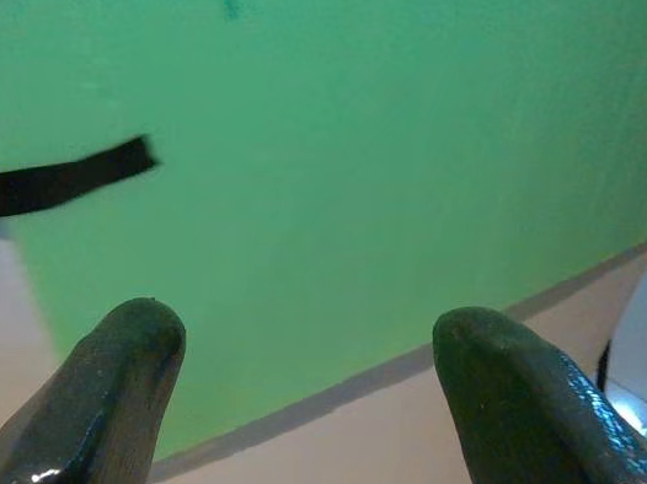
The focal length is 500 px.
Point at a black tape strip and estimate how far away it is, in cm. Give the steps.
Location: (6, 188)
Edge pixels: (8, 171), (17, 215)
Size in the image = √((17 − 8)² + (215 − 171)²) = 45 px
Real size ≈ 1.5 cm
Depth = focal length × real size / size in the image = 500 × 1.5 / 45 = 16.7 cm
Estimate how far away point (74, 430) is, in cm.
6.1
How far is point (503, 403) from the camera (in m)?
0.07
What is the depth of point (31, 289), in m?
0.19
